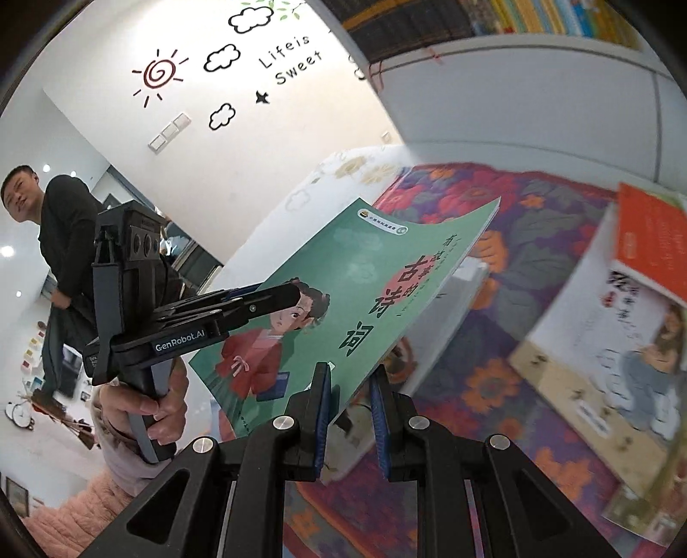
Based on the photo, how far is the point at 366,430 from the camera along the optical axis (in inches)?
7.49

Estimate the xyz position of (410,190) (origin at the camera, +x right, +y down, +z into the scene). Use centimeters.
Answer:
(8.8, -15.4, 33.3)

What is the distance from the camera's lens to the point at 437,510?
0.140 feet

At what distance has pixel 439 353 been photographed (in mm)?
195

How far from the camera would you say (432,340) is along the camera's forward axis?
7.86 inches

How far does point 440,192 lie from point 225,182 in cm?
130.3

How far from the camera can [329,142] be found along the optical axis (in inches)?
56.16

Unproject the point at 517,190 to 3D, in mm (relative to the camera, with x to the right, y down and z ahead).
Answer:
(194, -127, 234)

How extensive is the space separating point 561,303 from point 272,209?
4.890ft

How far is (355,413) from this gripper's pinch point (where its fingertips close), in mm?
90

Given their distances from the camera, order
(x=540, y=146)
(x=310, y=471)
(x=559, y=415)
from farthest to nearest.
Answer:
(x=540, y=146)
(x=559, y=415)
(x=310, y=471)

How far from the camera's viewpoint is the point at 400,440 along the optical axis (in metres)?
0.07

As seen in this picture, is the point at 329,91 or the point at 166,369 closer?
the point at 166,369

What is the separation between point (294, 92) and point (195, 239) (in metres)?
1.05

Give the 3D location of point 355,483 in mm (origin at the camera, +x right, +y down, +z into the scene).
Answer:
(7, 139, 170)

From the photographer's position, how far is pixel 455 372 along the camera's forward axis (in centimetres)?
18.1

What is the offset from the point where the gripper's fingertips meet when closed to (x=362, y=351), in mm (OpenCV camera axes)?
(7, -13, -1)

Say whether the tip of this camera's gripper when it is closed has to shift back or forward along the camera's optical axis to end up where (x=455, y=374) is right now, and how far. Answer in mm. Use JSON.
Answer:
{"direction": "forward", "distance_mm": 51}

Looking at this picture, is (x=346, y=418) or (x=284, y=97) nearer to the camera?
(x=346, y=418)

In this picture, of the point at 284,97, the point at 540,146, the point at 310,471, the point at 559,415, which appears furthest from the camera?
the point at 284,97

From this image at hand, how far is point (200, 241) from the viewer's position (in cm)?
127.9

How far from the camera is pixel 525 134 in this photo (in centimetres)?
26.9

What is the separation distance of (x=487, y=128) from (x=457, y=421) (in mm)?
420

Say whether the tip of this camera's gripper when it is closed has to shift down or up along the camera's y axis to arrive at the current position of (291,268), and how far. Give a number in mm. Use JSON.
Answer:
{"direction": "up", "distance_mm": 63}

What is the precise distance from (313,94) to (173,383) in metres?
1.71

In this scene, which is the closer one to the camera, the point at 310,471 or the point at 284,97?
the point at 310,471

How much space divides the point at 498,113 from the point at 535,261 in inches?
10.71
